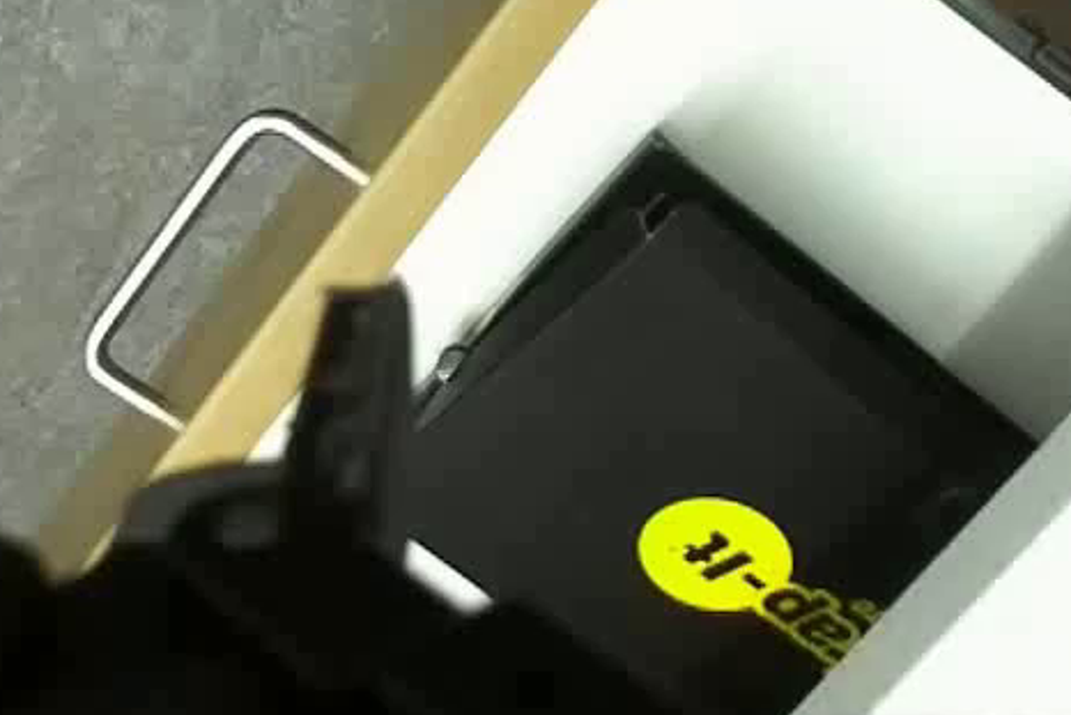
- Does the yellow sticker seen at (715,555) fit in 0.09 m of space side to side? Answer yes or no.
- Yes.
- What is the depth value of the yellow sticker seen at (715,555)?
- About 0.542 m.
